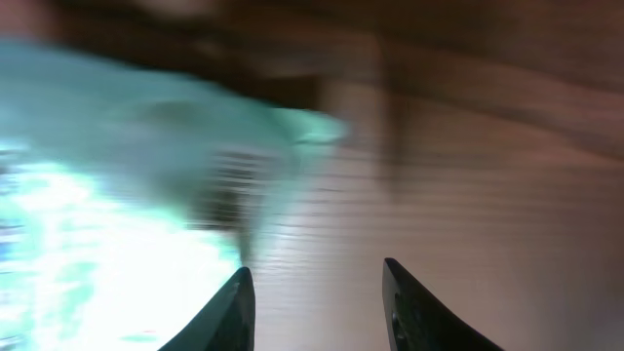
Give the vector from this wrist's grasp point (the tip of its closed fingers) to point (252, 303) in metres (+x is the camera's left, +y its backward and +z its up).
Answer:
(0.018, -0.004, -0.006)

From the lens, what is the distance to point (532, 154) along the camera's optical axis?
109mm

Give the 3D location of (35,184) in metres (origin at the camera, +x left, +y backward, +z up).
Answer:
(0.079, -0.091, -0.003)

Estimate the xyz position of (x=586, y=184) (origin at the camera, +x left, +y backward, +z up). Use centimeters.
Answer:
(-10.4, -11.8, -0.4)

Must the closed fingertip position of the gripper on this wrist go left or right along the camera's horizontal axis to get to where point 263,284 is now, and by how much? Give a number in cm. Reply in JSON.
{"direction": "left", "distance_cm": 1.9}

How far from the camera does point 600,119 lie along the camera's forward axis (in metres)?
0.103

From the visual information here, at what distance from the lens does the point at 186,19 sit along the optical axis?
78mm

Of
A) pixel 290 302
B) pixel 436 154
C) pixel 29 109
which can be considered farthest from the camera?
pixel 290 302

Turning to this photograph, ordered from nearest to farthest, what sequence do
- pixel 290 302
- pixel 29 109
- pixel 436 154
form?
pixel 29 109 < pixel 436 154 < pixel 290 302

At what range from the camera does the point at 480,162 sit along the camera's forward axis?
0.356 feet

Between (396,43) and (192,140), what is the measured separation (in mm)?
63

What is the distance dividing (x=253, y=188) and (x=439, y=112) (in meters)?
0.062

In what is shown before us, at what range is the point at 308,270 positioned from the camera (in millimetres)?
132

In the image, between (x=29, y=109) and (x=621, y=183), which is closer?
(x=29, y=109)

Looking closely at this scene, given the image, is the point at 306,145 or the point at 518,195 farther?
the point at 518,195

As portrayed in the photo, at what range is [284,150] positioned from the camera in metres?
0.095

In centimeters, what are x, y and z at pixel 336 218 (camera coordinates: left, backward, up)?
(-1.0, -11.7, -1.7)

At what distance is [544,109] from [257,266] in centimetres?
11.5

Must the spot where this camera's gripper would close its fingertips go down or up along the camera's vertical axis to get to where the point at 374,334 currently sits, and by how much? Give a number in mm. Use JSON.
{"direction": "down", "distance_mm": 48}

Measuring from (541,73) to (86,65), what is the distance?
0.125m

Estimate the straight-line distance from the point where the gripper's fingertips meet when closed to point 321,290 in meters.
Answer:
0.048

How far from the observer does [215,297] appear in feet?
0.245

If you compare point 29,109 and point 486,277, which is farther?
point 486,277

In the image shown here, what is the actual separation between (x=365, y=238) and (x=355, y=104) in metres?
0.055

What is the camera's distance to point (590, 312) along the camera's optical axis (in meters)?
0.167

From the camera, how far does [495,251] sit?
134mm

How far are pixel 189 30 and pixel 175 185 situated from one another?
0.045 meters
